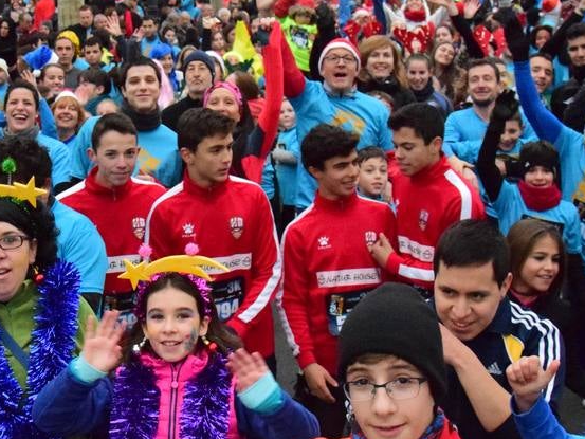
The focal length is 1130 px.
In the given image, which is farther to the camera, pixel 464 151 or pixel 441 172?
pixel 464 151

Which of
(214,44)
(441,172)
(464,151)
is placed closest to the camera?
(441,172)

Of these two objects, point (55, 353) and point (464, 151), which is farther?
point (464, 151)

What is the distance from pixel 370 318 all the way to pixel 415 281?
282cm

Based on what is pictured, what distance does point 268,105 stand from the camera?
20.7 feet

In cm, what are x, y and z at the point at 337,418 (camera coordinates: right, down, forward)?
(19, 85, 495)

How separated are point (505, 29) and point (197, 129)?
2.67m

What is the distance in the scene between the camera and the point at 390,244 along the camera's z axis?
5220mm

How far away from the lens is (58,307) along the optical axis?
354 cm

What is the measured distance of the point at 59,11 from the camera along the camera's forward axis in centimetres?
1938

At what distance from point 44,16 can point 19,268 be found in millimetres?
18339

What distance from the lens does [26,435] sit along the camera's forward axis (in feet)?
11.2

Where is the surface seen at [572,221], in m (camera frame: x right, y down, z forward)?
(1.47, 0.01, 6.24)

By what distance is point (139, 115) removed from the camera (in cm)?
692

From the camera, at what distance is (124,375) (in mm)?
3279

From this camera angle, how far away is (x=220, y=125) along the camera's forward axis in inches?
195

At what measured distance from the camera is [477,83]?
736 cm

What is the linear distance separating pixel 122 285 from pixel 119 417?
221 cm

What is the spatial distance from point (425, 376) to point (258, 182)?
12.6 feet

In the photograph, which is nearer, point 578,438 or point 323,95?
point 578,438

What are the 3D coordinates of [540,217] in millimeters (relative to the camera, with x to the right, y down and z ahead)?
(1300, -16, 6221)

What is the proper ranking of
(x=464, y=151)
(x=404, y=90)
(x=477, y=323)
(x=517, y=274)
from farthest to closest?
(x=404, y=90) → (x=464, y=151) → (x=517, y=274) → (x=477, y=323)

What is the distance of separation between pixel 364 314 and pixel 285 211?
6080 millimetres
